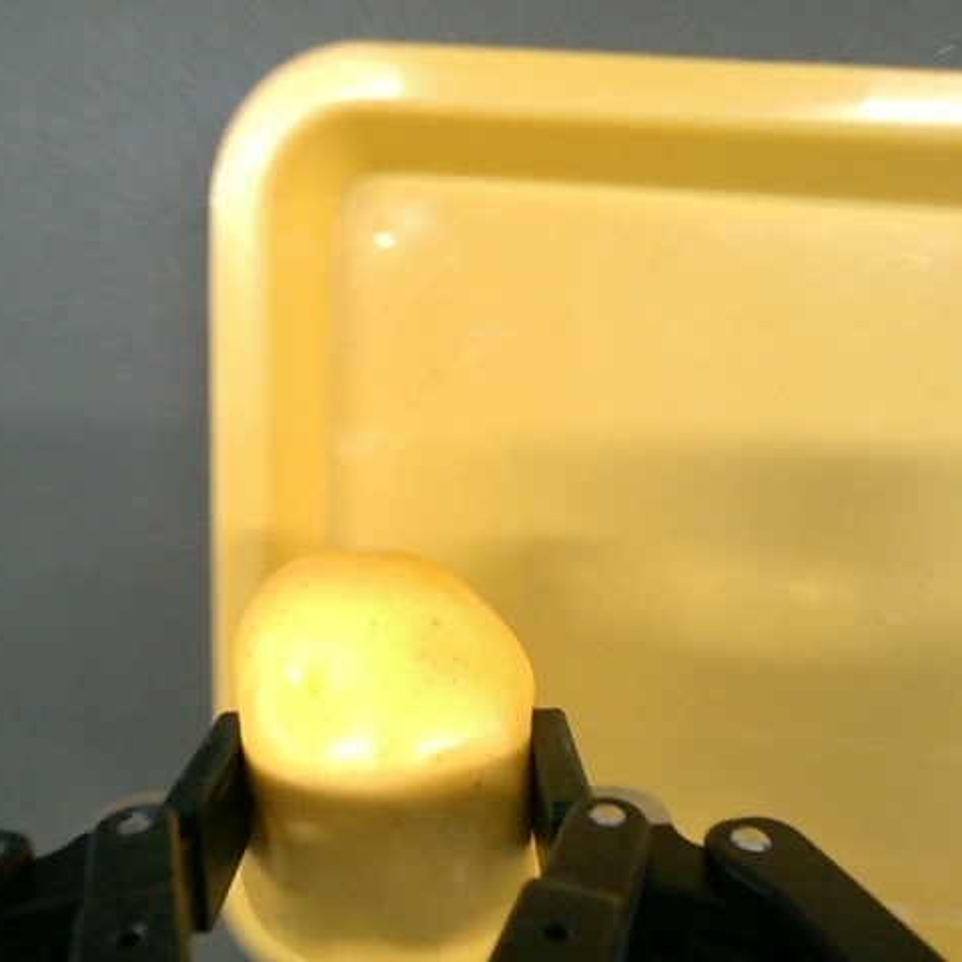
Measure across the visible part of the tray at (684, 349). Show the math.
True size ≈ 20.5 cm
Edges: (644, 59), (644, 788)
Apparent size = 788 - 59 = 729 px
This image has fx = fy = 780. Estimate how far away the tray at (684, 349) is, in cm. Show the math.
Depth = focal length * true size / apparent size = 780 * 20.5 / 729 = 21.9 cm
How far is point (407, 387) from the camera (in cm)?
22.1
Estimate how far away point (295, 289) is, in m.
0.203
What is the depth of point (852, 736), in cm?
23.5
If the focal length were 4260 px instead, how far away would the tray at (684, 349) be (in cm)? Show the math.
Depth = focal length * true size / apparent size = 4260 * 20.5 / 729 = 119.8 cm
